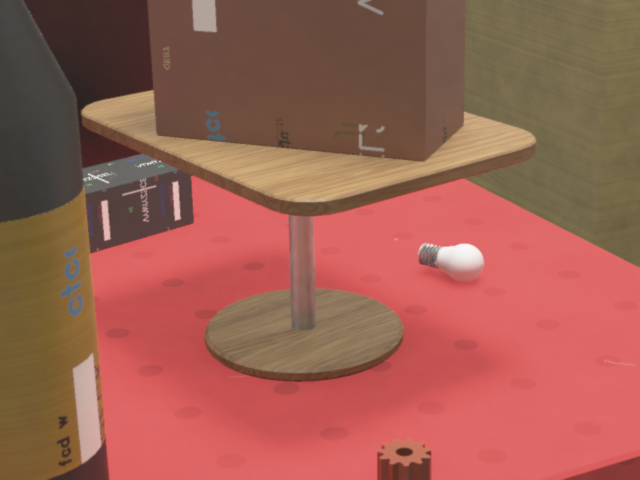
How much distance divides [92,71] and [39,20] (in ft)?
0.175

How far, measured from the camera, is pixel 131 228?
2.979 feet

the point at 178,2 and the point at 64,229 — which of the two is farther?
the point at 178,2

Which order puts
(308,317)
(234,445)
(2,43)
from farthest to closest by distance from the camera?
(308,317)
(234,445)
(2,43)

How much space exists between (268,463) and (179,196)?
0.326 metres

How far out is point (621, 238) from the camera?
8.347 feet

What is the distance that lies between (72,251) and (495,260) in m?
0.390

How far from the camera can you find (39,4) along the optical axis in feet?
3.070

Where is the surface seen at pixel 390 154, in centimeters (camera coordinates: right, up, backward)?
(3.3, 4.1, -65.5)

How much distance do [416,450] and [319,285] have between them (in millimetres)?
243

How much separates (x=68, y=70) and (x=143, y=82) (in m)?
0.055

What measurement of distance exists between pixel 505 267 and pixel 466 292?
47 millimetres

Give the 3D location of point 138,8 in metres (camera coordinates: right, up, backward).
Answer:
(-0.126, 0.161, -0.961)

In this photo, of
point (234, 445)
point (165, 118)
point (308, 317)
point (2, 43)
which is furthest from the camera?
point (308, 317)

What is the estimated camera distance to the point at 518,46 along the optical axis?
262.6 cm

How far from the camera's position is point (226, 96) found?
0.678 m

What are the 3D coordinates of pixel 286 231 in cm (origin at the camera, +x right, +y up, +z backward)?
(-2.2, 0.6, -92.3)

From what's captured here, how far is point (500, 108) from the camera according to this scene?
272.1cm

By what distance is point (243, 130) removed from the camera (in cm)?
68.1

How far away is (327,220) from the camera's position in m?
0.942

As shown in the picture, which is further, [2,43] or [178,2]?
[178,2]

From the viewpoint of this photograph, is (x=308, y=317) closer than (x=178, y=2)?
No

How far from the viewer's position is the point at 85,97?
0.979m
